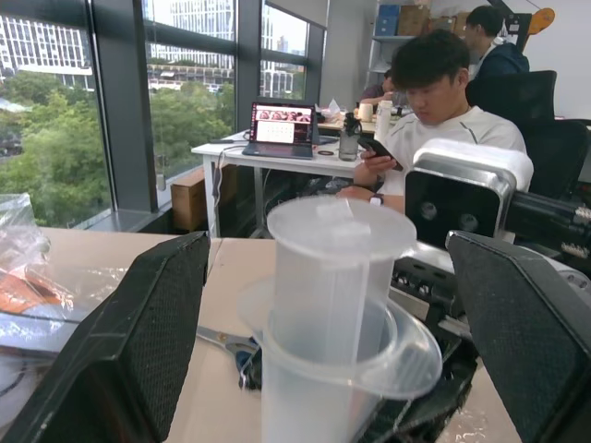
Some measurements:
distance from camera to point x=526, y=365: 2.7 inches
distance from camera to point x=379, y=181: 45.3 inches
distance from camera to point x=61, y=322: 12.8 inches
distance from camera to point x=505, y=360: 2.9 inches
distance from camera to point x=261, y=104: 58.7 inches
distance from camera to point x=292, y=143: 60.1 inches
